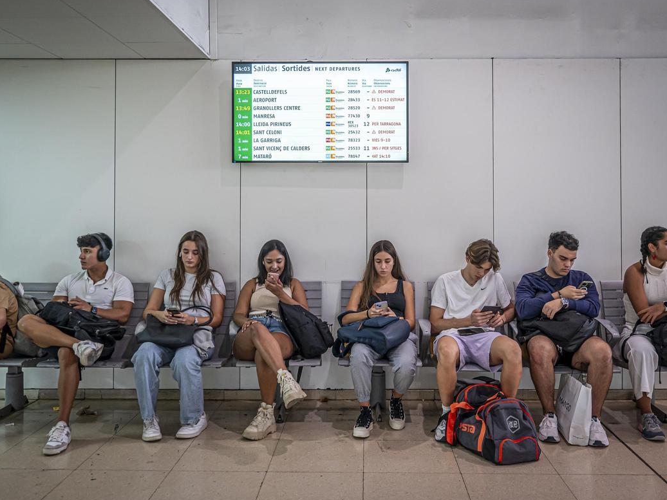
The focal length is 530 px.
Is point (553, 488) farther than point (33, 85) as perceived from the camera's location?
No

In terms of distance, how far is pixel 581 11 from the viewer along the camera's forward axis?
175 inches

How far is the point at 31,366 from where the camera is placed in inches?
145

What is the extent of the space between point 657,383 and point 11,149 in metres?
5.92

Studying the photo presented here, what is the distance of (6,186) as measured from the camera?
179 inches

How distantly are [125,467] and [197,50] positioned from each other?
3147 mm

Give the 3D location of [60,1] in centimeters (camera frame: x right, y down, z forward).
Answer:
(-173, -157, 329)

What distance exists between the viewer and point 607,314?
14.3ft

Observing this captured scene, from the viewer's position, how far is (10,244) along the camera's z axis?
4.56m

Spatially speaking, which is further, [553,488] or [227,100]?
[227,100]

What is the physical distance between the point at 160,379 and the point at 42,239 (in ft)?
5.29

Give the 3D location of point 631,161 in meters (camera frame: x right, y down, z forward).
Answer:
(2.54, -0.76, 4.52)

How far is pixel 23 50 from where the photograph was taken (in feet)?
13.9

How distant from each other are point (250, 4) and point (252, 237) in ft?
6.49

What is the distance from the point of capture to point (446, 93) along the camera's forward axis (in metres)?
4.49

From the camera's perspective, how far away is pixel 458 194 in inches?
178

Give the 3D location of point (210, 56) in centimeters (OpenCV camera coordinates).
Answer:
(-105, -165, 448)

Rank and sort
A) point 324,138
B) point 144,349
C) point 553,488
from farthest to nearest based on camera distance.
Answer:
1. point 324,138
2. point 144,349
3. point 553,488

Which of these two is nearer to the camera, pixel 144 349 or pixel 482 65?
pixel 144 349

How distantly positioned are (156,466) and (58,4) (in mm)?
2978

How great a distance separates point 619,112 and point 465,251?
5.76 ft

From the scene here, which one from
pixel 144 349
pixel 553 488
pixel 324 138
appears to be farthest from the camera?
pixel 324 138

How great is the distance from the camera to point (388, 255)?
13.7 ft
